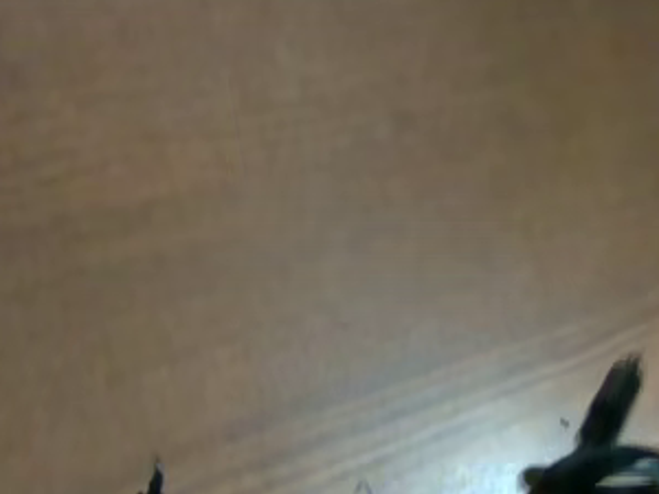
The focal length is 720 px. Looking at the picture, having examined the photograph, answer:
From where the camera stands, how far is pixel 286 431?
0.355 metres

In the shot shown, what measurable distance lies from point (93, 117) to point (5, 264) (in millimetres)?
78

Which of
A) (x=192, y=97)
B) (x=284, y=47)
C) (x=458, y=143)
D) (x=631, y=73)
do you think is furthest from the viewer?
(x=631, y=73)

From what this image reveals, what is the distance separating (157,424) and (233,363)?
46 millimetres

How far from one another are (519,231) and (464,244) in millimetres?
42

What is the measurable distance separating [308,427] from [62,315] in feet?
0.425

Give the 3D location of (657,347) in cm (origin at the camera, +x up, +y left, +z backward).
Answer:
(-6.8, -22.3, -46.8)

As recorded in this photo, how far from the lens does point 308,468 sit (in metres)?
0.356

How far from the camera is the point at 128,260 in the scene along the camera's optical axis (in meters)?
0.337

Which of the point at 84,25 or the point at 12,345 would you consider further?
the point at 84,25

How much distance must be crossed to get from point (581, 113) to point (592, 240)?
0.085 meters

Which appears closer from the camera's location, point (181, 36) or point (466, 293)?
point (181, 36)

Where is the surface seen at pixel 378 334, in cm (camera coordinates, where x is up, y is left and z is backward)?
(-4.8, -2.7, -38.4)

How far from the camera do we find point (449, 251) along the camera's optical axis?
410 mm

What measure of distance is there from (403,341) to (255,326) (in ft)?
0.277

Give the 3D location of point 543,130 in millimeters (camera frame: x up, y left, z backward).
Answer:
(74, -136, -452)

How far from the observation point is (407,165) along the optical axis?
407 millimetres

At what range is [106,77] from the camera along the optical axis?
34.6 centimetres

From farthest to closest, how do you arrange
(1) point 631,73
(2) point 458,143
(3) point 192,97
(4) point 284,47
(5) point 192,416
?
(1) point 631,73 → (2) point 458,143 → (4) point 284,47 → (3) point 192,97 → (5) point 192,416

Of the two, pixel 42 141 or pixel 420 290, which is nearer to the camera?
pixel 42 141

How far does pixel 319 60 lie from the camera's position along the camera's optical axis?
1.292ft

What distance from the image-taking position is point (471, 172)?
0.425 m

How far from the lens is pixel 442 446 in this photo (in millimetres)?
390
